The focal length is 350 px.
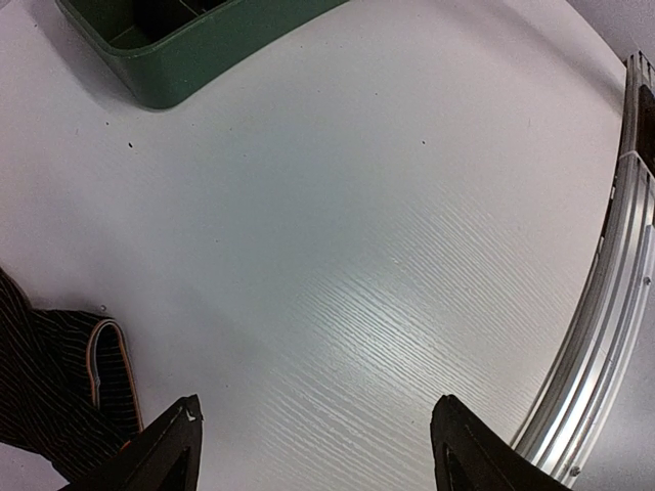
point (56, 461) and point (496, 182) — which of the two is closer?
point (56, 461)

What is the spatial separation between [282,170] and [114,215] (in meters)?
0.128

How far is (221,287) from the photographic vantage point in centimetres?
22.6

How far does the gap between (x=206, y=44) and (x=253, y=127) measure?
74 mm

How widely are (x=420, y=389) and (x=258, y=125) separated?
0.233 metres

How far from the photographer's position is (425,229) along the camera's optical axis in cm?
26.2

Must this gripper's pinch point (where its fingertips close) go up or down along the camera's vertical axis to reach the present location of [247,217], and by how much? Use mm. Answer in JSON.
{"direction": "up", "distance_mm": 68}

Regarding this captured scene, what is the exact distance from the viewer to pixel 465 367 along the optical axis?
24.7 centimetres

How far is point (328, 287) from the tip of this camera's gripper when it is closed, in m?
0.148

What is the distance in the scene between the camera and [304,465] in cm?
21.2

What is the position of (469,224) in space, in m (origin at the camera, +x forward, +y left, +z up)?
(0.270, -0.125, 0.012)

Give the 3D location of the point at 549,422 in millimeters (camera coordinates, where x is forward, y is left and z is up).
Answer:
(245, -217, -172)

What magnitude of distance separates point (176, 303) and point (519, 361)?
0.923 ft

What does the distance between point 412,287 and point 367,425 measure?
0.350 ft

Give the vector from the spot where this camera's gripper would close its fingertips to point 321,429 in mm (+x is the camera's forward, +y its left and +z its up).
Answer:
(126, -3, -80)

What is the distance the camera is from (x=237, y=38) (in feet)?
0.722

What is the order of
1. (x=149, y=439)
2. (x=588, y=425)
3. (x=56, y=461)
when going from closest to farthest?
(x=149, y=439)
(x=56, y=461)
(x=588, y=425)

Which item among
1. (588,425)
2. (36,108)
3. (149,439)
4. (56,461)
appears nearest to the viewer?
(149,439)

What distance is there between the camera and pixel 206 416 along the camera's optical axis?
207 millimetres

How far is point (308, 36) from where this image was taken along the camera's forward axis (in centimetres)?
27.8

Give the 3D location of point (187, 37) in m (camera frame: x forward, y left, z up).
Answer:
(0.174, 0.077, 0.120)

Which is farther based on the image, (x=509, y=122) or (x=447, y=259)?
(x=509, y=122)

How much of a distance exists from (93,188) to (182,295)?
0.349ft

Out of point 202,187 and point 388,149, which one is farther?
point 388,149

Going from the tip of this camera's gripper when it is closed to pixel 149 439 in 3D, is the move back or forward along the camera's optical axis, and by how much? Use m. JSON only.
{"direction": "back", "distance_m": 0.026}

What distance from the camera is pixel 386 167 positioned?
0.871 feet

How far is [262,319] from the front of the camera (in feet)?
0.745
